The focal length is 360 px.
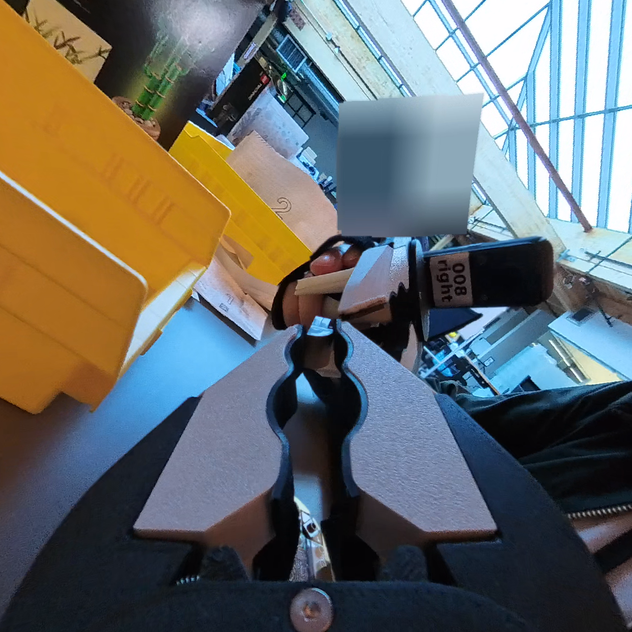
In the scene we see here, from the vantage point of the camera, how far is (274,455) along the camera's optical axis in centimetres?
7.6

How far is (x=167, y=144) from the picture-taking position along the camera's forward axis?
1.595 ft

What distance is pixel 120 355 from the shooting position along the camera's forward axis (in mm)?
156

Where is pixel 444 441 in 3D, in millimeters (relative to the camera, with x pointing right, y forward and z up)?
(29, 78, -29)

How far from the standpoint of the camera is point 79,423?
0.624 ft

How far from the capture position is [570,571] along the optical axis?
0.05 meters

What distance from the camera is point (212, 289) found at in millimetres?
428

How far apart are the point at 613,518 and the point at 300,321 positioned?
0.30 meters

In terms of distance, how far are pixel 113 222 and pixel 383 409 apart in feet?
1.05

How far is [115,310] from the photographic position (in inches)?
5.78

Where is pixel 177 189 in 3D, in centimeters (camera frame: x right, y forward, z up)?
(-11.6, 32.5, 10.4)

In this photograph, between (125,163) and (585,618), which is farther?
(125,163)

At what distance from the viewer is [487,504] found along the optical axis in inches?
2.50

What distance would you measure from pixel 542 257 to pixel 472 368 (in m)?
4.95

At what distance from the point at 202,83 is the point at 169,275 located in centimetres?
26.1

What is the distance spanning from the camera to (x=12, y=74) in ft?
0.95

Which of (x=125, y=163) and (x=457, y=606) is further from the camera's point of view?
(x=125, y=163)

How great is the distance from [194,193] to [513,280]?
26.2cm

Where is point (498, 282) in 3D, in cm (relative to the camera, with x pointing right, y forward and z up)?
(12.7, 25.3, 2.1)
